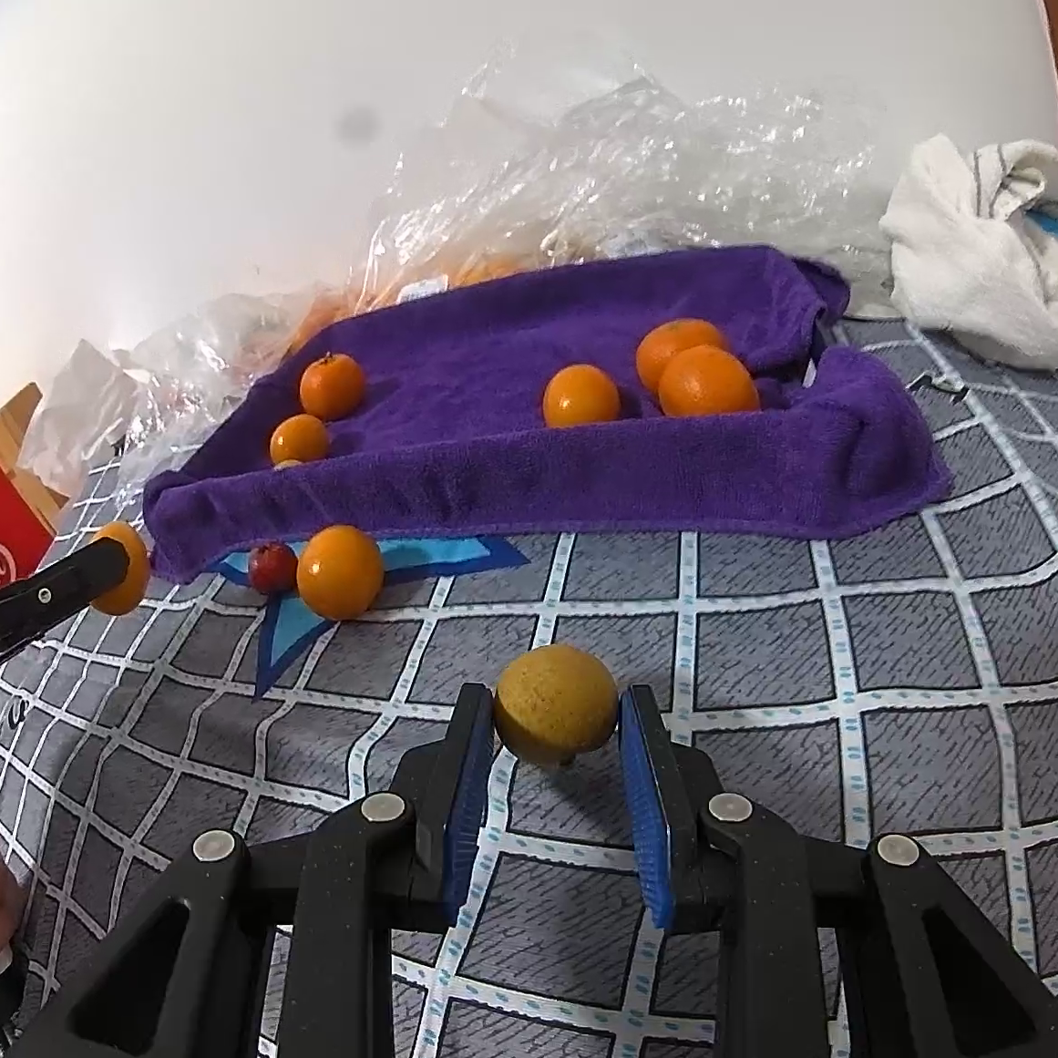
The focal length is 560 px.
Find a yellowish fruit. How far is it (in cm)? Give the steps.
Pixel: (557, 693)
Opposite edges: (531, 650), (577, 754)
Size in the image = sqrt((577 - 531)^2 + (754 - 650)^2) = 114 px
Actual size: about 2.4 cm
Depth = focal length * actual size / size in the image = 560 * 2.4 / 114 = 11.8 cm
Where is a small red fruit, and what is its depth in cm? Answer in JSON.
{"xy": [273, 565], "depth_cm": 21.2}
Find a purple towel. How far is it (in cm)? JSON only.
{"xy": [446, 449], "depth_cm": 19.3}
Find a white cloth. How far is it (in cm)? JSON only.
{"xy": [982, 272], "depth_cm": 18.4}
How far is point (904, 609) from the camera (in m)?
0.136
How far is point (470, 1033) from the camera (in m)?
0.088
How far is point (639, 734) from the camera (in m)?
0.102
